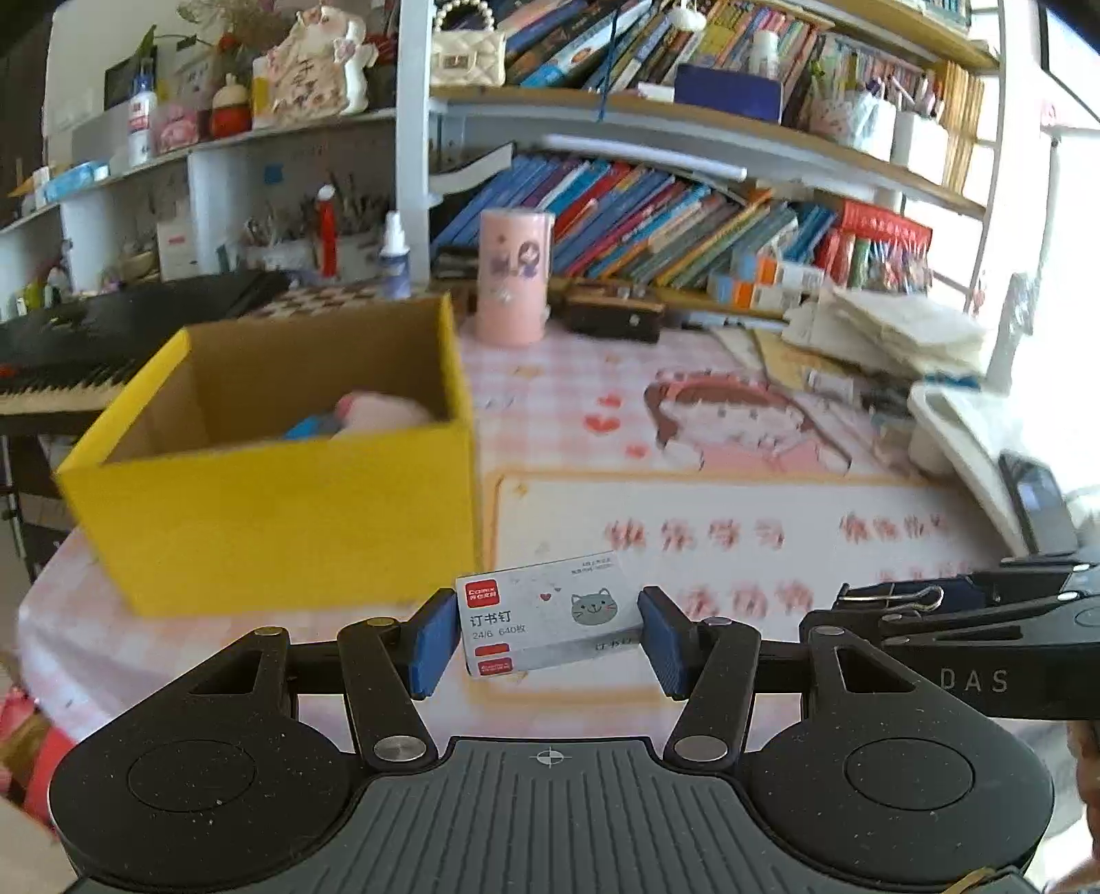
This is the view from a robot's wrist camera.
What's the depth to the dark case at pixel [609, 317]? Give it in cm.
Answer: 63.0 centimeters
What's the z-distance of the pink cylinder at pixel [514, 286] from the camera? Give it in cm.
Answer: 56.2 centimeters
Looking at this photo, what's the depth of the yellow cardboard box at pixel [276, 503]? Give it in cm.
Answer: 22.3 centimeters
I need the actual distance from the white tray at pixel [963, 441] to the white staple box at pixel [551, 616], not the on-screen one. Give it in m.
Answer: 0.475 meters
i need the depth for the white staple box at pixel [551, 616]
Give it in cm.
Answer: 13.9 centimeters
